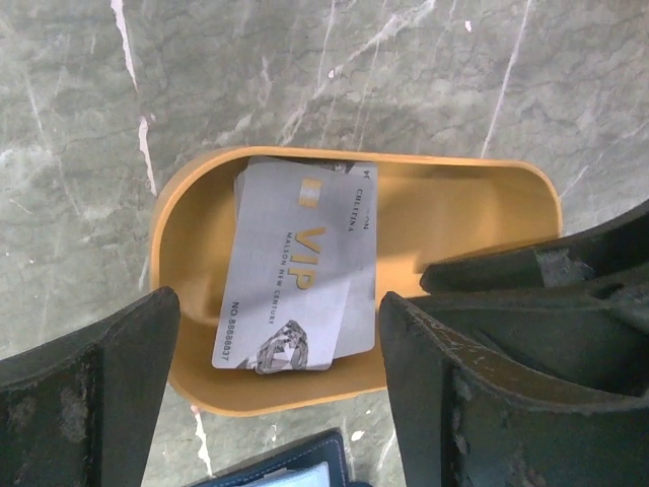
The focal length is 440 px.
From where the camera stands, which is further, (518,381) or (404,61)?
(404,61)

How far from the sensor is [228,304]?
6.60 inches

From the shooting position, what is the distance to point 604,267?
18.3 cm

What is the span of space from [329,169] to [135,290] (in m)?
0.096

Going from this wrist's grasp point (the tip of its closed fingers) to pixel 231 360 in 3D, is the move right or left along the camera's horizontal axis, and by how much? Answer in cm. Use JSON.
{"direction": "left", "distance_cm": 2.1}

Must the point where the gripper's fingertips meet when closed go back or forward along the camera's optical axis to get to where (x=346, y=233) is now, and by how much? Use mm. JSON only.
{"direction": "forward", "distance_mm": 34}

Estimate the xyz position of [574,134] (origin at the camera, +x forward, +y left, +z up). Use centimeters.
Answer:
(26.9, -14.8, 6.5)

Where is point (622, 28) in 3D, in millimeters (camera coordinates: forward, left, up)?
(266, -173, 125)

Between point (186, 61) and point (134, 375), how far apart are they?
0.122m

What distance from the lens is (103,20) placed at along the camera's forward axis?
15.4 centimetres

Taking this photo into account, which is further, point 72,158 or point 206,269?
point 206,269

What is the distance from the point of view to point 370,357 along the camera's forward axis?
20.6 cm

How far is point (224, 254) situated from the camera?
0.186 m

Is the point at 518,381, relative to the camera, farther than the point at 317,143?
No

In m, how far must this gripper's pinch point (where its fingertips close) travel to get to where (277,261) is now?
0.026

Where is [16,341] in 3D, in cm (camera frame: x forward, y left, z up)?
(16.5, 12.3, -3.9)

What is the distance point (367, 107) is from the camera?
207 millimetres

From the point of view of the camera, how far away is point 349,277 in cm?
18.8

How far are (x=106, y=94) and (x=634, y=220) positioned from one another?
0.679 feet

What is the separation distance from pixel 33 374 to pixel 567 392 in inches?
3.44

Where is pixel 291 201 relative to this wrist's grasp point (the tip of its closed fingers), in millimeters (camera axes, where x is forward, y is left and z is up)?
(20, -3, 35)

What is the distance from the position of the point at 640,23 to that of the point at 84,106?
309mm

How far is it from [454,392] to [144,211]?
141 millimetres

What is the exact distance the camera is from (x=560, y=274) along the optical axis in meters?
0.191

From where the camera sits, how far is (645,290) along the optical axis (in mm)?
124

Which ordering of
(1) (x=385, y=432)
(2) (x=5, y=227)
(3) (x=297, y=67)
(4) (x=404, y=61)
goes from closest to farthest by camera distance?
(2) (x=5, y=227) < (3) (x=297, y=67) < (4) (x=404, y=61) < (1) (x=385, y=432)

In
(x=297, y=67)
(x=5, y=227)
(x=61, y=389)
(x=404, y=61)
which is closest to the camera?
(x=61, y=389)
